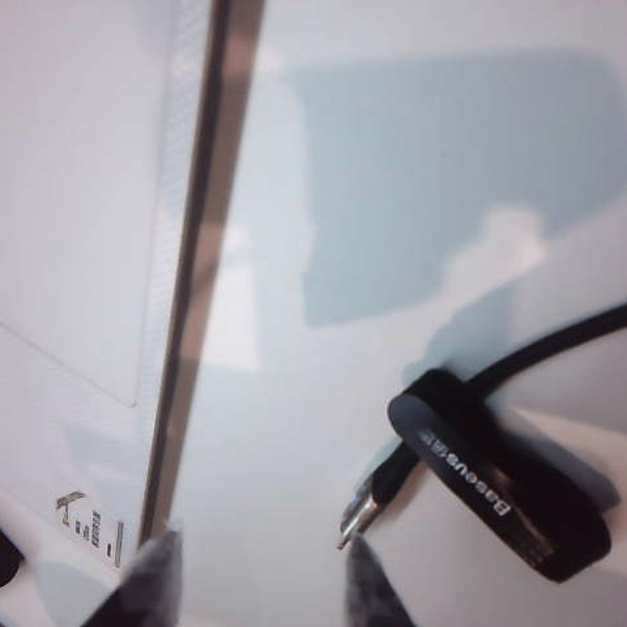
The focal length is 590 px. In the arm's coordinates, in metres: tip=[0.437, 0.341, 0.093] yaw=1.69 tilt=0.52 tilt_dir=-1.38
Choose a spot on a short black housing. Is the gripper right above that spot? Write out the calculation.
Short black housing: pixel (363, 507)
Spot straight below the gripper: (386, 382)
Gap right in the image ≈ 0.002 m
Gap up in the image ≈ -0.029 m
Image right, in the arm's axes = (cos(yaw), sin(yaw)) = (cos(1.69), sin(1.69)) = (-0.119, 0.993)
Image up, in the arm's axes = (-sin(yaw), cos(yaw)) = (-0.993, -0.119)
Move = gap right × image right + gap up × image up = 0.002 × (-0.119, 0.993) + (-0.029) × (-0.993, -0.119) = (0.029, 0.005) m
Goal = tip + move = (0.437, 0.341) + (0.029, 0.005) = (0.466, 0.346) m
Length of the move = √(0.029² + 0.005²) = 0.029 m
Lined up (within 0.02 m)? 0.029 ≥ 0.02, so no
